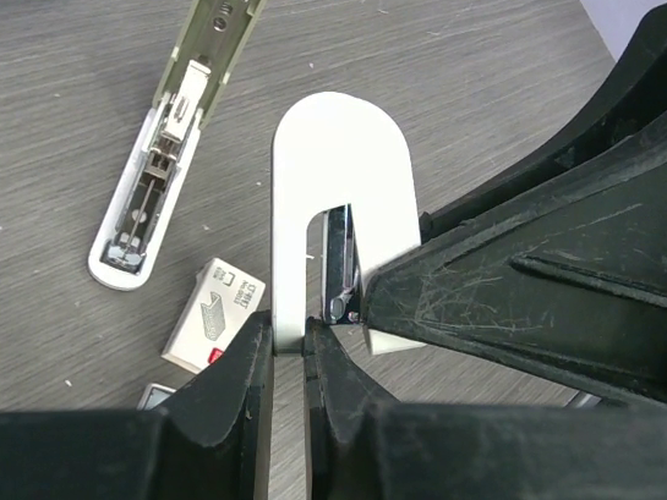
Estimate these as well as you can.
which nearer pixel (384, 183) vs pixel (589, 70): pixel (384, 183)
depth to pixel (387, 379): 311 millimeters
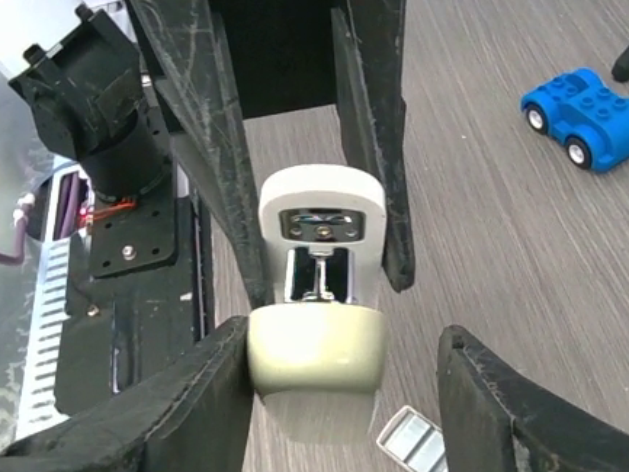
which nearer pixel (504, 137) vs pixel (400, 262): pixel (400, 262)
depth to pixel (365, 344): 124 millimeters
